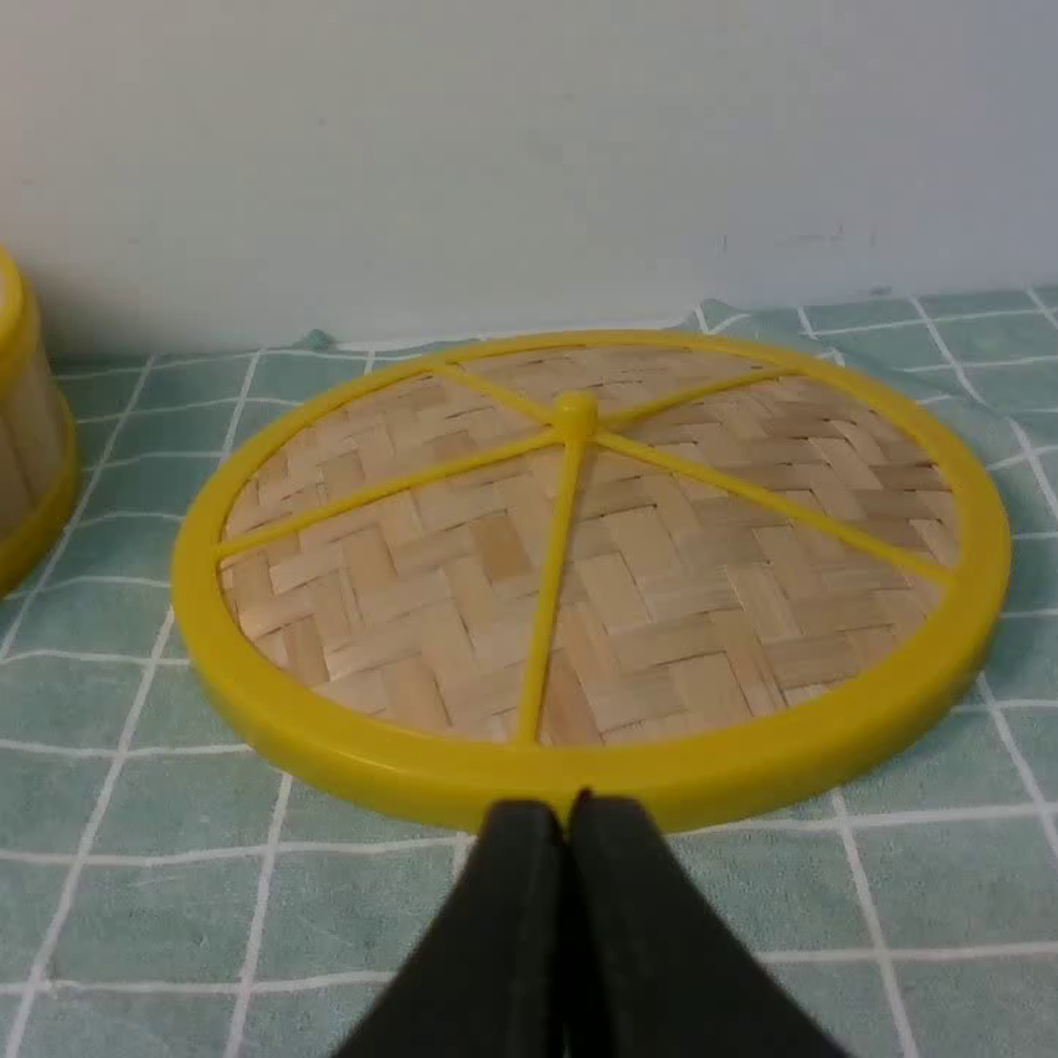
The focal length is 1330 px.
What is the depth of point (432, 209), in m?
0.54
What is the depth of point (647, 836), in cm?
10.6
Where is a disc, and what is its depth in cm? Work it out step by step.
Pixel: (434, 588)
Opposite edges: (174, 574), (1007, 585)
Size in pixels = √((1007 − 174)² + (585 − 574)²) = 833 px
True size ≈ 24.0 cm
Depth = focal length × true size / size in pixels = 1330 × 24.0 / 833 = 38.3 cm
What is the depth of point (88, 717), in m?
0.38
